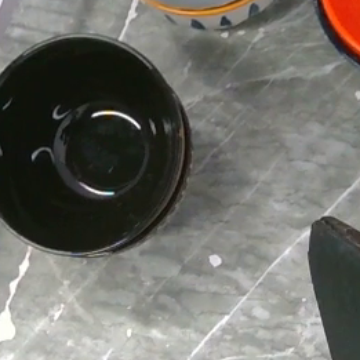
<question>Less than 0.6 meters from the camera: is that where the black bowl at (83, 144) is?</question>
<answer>Yes</answer>
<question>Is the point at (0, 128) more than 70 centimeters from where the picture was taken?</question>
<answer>No</answer>
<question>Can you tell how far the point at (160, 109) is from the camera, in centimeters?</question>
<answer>Roughly 28.8 centimeters</answer>
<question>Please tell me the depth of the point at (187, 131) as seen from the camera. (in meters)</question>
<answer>Roughly 0.276 meters</answer>
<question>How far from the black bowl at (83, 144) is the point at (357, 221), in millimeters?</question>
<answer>Roughly 167 millimeters</answer>
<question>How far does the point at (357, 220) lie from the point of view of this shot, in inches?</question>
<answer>Roughly 12.3 inches</answer>
